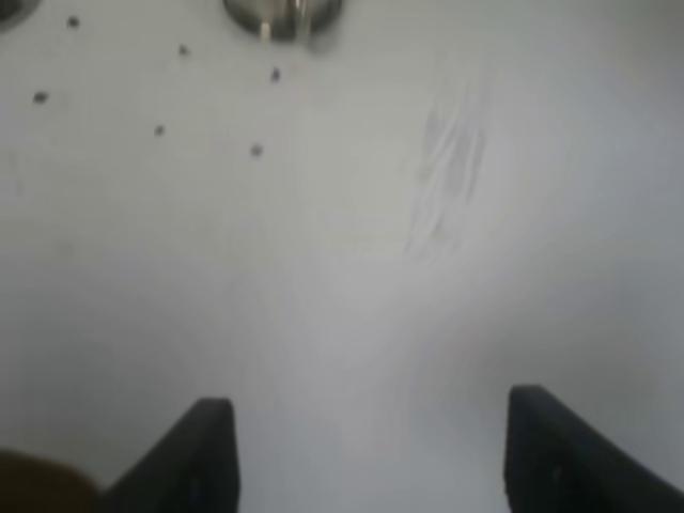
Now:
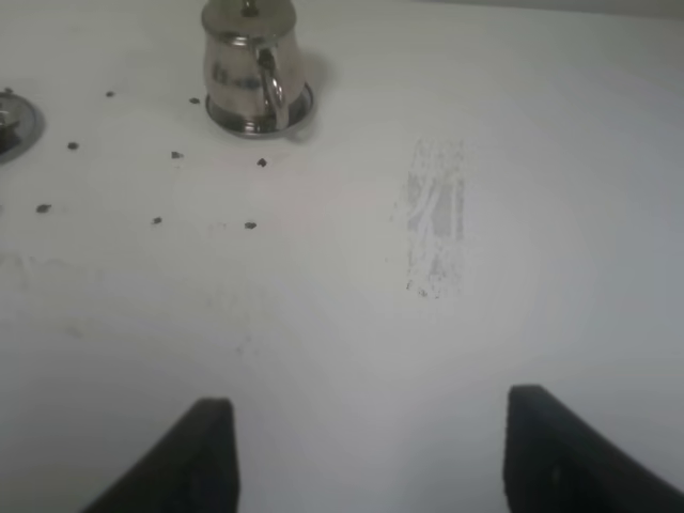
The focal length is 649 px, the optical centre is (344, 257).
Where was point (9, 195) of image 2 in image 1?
[4, 75]
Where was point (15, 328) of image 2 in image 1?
[10, 235]
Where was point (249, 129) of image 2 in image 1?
[265, 30]
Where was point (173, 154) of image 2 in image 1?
[180, 49]
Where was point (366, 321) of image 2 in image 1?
[357, 276]
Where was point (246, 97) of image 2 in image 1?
out of view
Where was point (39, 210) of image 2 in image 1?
[35, 98]
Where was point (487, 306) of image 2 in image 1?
[478, 276]
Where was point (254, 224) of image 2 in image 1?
[261, 150]
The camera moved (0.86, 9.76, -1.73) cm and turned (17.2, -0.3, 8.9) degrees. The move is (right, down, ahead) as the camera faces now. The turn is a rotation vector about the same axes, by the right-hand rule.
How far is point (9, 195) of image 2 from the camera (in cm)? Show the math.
Match in image 1: (4, 75)
Lens distortion: small
Without the rotation = (4, 75) rotated by (-17.2, 0.3, -8.9) degrees = (8, 326)
Parallax in y = 326 - 195 = 131 px
Pixels from centre = 326 - 257 = 69 px
Depth = (focal length * move down - pixels from centre * move ahead) / parallax = (649 * 9.76 - 69 * (-1.73)) / 131 = (6334.24 - (-119.37)) / 131 = 6453.61 / 131 = 49.3 cm
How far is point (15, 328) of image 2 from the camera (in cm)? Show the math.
Match in image 1: (10, 235)
Lens distortion: small
Without the rotation = (10, 235) rotated by (-17.2, 0.3, -8.9) degrees = (15, 488)
Parallax in y = 488 - 328 = 160 px
Pixels from centre = 488 - 257 = 231 px
Depth = (focal length * move down - pixels from centre * move ahead) / parallax = (649 * 9.76 - 231 * (-1.73)) / 160 = (6334.24 - (-399.63)) / 160 = 6733.87 / 160 = 42.1 cm
